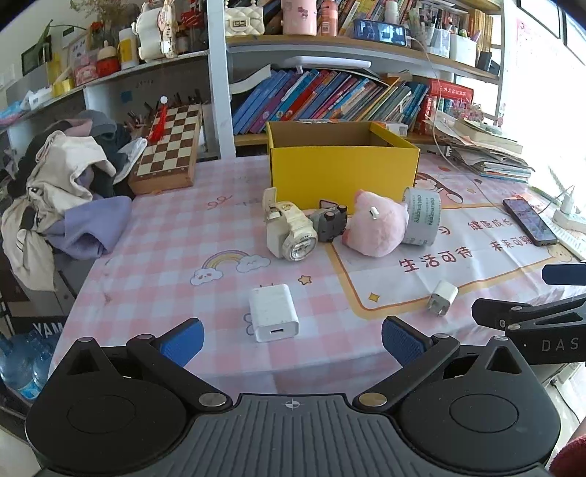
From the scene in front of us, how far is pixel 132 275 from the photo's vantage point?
33.2 cm

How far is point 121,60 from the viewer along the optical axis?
0.49m

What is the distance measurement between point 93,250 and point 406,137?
33.86 inches

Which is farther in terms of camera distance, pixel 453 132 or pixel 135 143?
pixel 453 132

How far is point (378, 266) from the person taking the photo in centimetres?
34.2

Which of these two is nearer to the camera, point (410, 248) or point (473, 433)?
point (473, 433)

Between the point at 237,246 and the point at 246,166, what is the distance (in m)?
0.31

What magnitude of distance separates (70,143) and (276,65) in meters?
0.57

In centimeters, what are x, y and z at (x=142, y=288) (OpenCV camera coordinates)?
(-19.6, 4.5, 31.4)

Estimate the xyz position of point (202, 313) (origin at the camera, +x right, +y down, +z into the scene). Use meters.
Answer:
(-0.100, 0.067, 0.285)

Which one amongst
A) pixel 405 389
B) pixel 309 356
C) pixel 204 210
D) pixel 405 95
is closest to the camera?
pixel 405 389

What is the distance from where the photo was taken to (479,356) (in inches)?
2.72

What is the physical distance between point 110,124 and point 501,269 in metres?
0.84

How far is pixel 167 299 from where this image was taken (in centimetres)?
29.9

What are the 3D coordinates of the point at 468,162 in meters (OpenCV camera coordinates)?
(0.495, -0.258, 0.630)

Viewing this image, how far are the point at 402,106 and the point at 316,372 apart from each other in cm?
83.4

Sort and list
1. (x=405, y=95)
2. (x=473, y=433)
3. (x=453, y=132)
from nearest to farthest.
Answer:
(x=473, y=433) < (x=453, y=132) < (x=405, y=95)

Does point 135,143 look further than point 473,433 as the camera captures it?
Yes

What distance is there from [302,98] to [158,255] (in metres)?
0.59

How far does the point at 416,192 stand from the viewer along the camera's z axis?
1.102 feet

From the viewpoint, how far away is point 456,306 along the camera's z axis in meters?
0.28

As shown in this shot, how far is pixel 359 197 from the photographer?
33.0 cm

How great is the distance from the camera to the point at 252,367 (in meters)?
0.23
